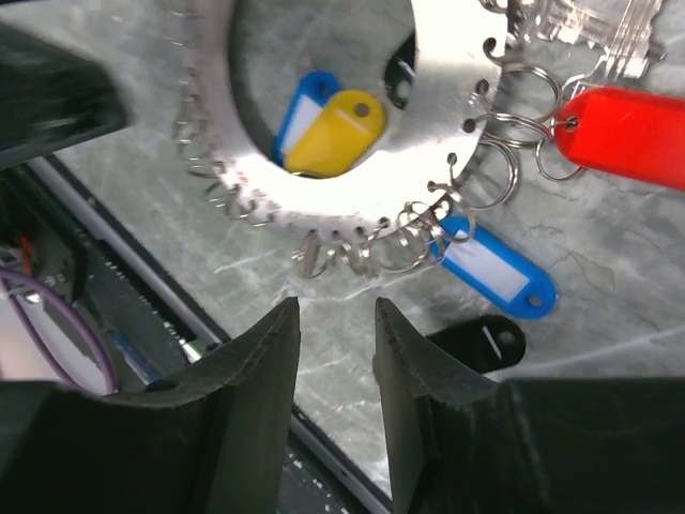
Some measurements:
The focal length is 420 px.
**Question:** Suppose the lens faces south horizontally: is the red-headed key at column 628, row 133 more to the west or east of the image centre? Format: JSON
**Answer:** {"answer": "west"}

**Question:** If this photo were flipped horizontally, which side of the red-headed key at column 628, row 133 would the yellow tag at column 350, row 122 appear on, right or left? Format: JSON
**Answer:** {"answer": "right"}

